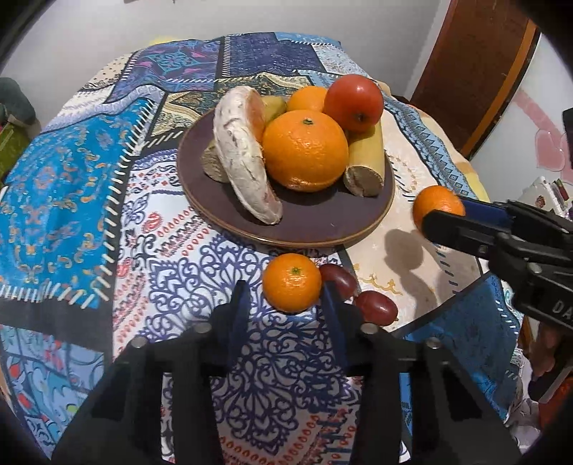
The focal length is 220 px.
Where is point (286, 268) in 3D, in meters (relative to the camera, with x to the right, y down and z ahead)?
(-0.001, 0.020, 0.117)

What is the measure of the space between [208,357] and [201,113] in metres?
0.261

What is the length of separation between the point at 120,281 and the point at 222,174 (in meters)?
0.110

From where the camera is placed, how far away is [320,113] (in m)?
0.149

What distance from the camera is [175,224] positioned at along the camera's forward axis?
13.9 centimetres

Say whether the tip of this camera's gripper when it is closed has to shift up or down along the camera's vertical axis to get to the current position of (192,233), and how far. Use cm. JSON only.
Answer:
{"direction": "up", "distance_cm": 3.3}

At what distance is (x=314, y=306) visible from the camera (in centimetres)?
13.1

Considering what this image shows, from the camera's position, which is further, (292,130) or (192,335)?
(292,130)

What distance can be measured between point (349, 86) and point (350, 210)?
0.098 meters

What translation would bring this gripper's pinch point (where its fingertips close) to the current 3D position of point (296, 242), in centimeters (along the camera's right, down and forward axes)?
(0.6, -2.8, 0.5)

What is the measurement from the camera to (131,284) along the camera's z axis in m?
0.118

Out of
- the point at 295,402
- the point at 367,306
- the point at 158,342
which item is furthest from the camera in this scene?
the point at 367,306

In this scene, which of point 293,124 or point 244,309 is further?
point 293,124

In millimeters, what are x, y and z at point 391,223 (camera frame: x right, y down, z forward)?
(89, -6, 175)

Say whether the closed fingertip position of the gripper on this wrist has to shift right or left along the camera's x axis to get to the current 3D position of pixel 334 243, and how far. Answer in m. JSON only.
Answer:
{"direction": "right", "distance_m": 0.031}

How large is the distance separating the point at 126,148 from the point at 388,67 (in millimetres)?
2065

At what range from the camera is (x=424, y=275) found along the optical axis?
0.151 meters

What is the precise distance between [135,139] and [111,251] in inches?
5.07

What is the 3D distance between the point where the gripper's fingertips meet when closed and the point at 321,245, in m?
0.034

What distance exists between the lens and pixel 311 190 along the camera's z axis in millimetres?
157

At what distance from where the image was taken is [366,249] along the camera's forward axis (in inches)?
6.11

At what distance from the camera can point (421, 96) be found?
1.538 m

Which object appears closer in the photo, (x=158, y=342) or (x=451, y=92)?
(x=158, y=342)

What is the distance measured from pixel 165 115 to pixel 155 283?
0.214 meters

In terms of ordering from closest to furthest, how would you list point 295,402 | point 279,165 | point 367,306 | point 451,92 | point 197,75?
point 295,402, point 367,306, point 279,165, point 197,75, point 451,92

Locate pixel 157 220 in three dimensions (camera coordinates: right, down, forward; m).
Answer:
(-0.092, -0.007, 0.138)

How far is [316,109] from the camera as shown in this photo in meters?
0.170
